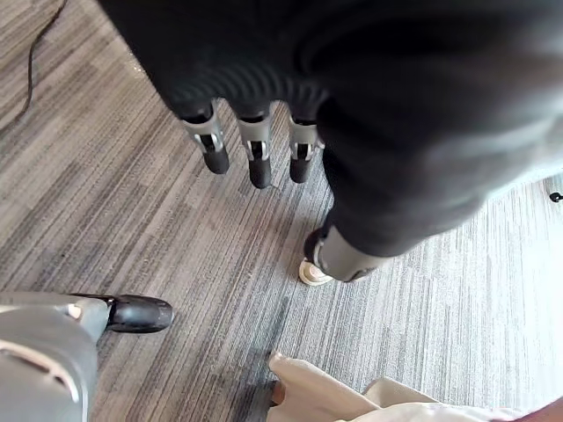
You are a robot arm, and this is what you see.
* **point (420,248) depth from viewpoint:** 37.9 inches
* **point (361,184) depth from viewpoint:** 2.8 inches
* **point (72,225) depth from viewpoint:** 19.7 inches
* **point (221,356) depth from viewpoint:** 21.9 inches
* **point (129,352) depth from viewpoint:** 19.3 inches
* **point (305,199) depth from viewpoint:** 30.0 inches
